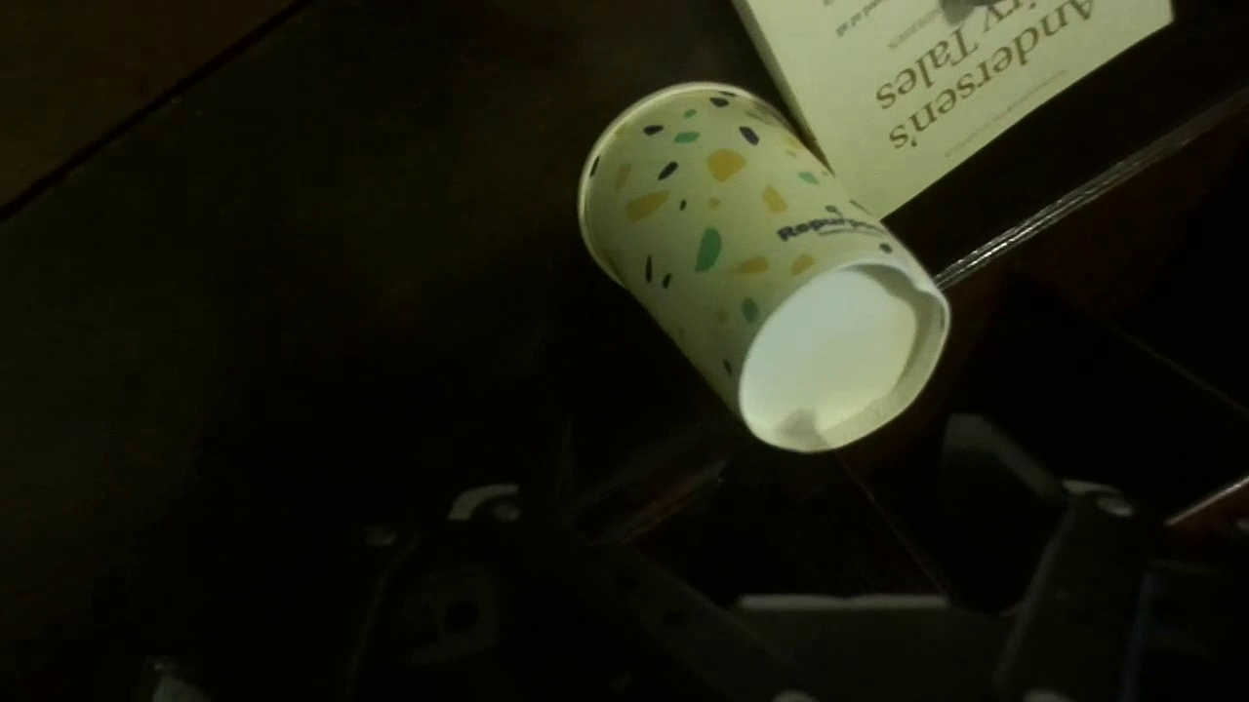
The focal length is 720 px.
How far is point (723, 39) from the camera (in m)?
0.241
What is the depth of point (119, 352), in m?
0.242
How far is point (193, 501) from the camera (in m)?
0.284
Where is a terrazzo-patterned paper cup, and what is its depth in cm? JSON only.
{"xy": [800, 305], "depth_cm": 17.4}
